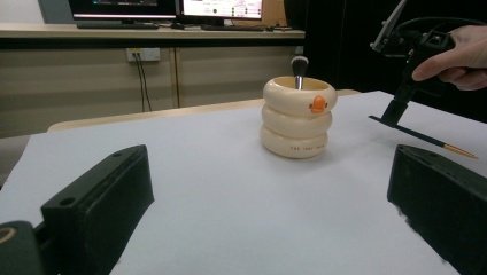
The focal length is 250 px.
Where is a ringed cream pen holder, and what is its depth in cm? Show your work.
Location: (296, 116)
Edges: (262, 114), (331, 120)
Size in pixels = √((331 − 262)² + (120 − 114)²) = 69 px
Actual size ≈ 9.4 cm
Distance from the camera = focal length × actual size ÷ size in pixels = 250 × 9.4 ÷ 69 = 34.1 cm
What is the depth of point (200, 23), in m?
1.821
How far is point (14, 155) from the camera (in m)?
1.464
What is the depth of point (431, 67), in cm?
30.6
